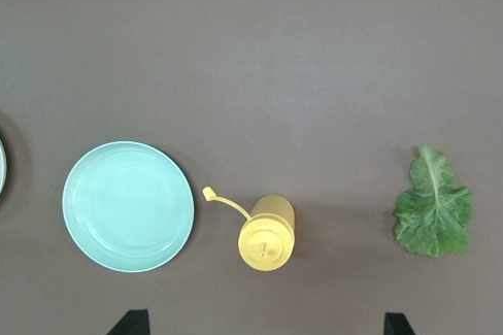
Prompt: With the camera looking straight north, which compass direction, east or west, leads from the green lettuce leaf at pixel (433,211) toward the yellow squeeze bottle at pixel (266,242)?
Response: west

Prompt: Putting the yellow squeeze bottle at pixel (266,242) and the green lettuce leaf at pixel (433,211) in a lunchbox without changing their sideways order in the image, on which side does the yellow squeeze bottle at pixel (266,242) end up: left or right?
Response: left

